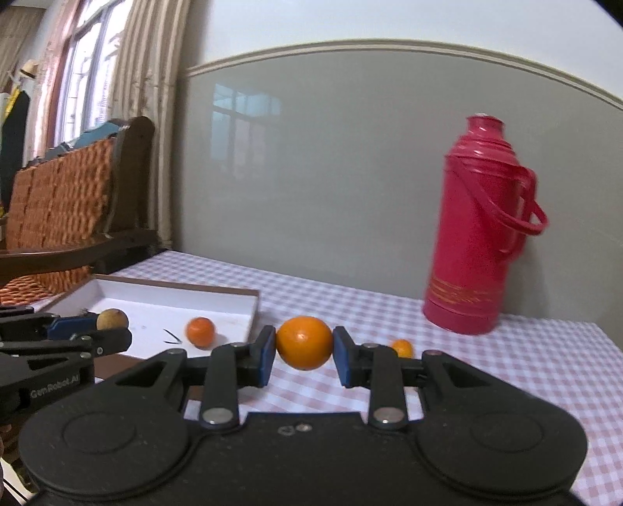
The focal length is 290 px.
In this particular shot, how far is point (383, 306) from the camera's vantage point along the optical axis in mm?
534

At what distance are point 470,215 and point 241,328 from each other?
39.5 cm

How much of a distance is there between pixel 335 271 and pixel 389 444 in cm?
62.4

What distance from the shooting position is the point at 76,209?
0.69 m

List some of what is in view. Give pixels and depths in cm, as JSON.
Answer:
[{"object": "checked table", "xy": [506, 350], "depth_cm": 37.4}]

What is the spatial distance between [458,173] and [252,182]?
48.3 centimetres

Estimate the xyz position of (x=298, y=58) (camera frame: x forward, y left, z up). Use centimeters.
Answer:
(57.3, 1.4, 49.5)

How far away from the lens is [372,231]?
615mm

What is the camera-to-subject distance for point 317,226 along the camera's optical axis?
65.9 centimetres

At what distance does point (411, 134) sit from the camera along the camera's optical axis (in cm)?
53.1

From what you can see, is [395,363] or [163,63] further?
[163,63]

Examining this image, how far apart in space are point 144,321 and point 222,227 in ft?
1.33

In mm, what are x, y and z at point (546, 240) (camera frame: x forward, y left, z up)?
(460, -516, 50)

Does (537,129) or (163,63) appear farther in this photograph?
(163,63)

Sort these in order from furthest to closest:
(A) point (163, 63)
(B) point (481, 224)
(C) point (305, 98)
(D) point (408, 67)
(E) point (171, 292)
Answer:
(A) point (163, 63), (C) point (305, 98), (D) point (408, 67), (E) point (171, 292), (B) point (481, 224)

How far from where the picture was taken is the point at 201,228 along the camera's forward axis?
2.610ft

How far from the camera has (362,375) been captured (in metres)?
0.10

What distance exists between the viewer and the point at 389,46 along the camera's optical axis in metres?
0.49
